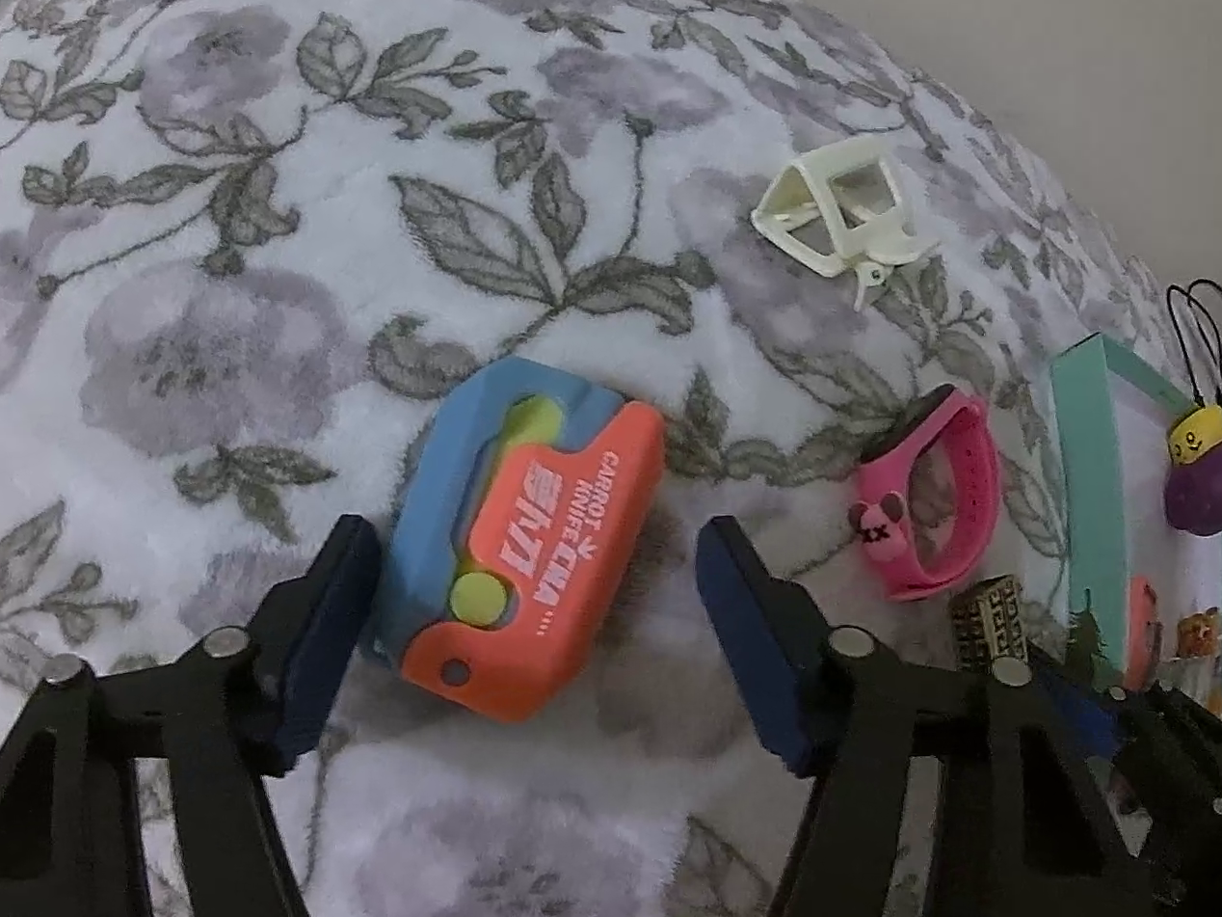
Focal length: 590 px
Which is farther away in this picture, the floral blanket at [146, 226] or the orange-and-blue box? floral blanket
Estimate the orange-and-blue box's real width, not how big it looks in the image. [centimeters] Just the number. 4
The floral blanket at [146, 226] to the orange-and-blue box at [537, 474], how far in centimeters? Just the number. 13
